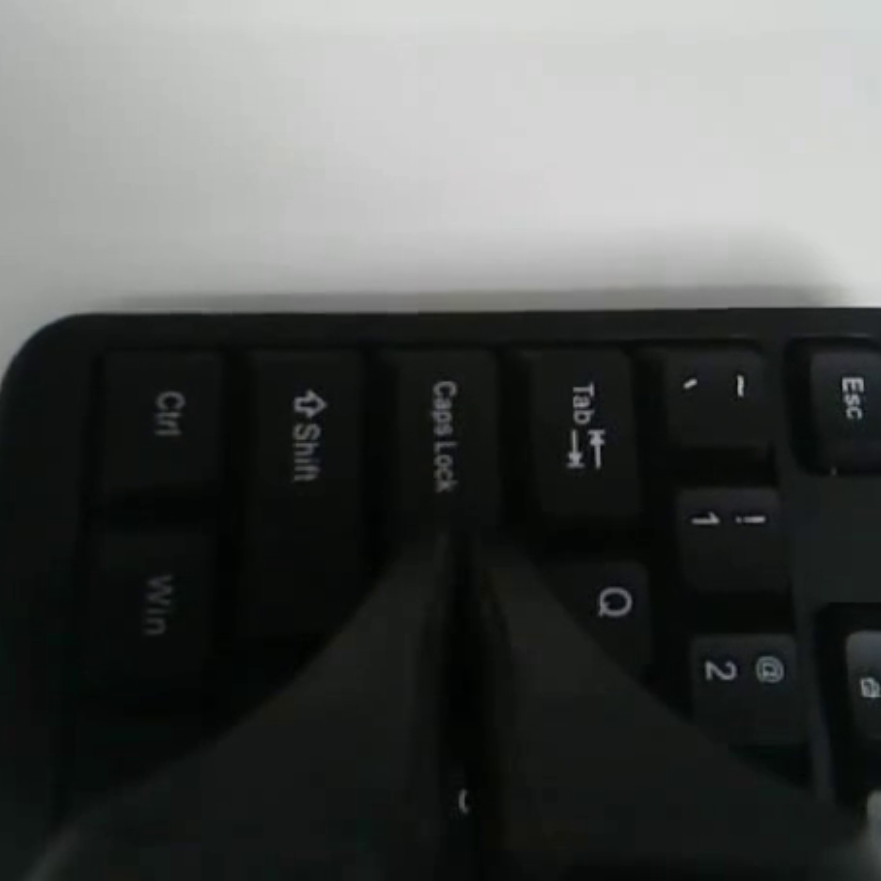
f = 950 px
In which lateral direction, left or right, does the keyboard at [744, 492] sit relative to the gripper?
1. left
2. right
2.

